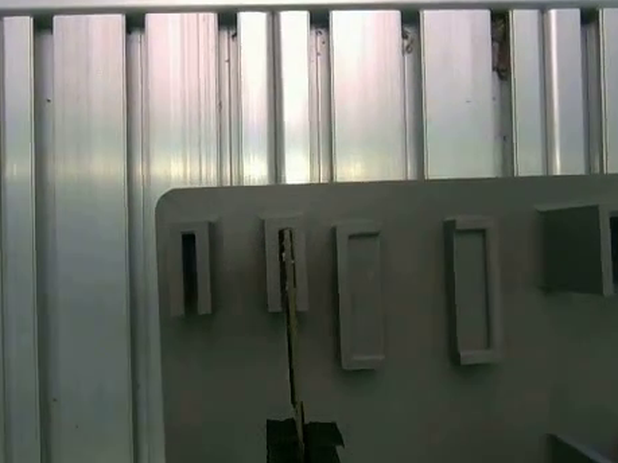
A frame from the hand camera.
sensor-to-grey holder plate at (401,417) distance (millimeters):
223
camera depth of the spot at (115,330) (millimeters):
221
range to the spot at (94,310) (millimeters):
220
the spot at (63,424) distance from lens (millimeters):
217
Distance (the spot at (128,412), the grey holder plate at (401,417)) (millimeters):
115
